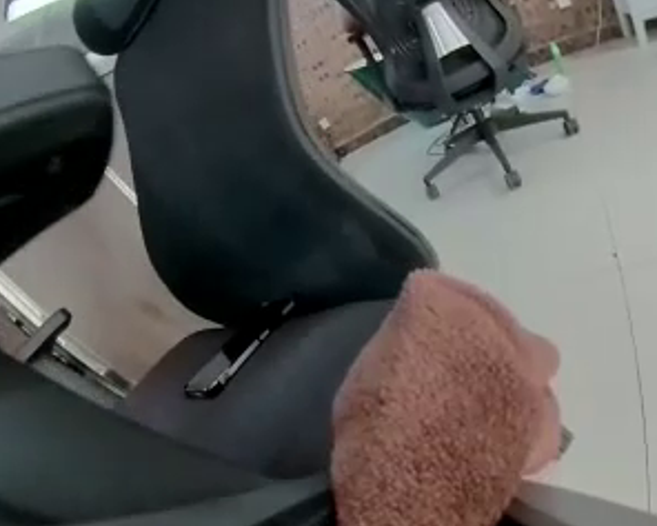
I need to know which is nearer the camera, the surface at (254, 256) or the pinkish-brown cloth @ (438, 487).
The pinkish-brown cloth @ (438, 487)
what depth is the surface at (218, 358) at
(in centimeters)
40.6 centimeters
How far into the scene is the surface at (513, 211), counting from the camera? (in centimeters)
95.4 centimeters
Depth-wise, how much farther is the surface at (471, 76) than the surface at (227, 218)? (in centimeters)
48.2 centimeters
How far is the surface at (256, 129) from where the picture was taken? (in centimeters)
31.2 centimeters
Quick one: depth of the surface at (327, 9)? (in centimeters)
260.2 centimeters
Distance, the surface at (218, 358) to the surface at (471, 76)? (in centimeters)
99.3 centimeters
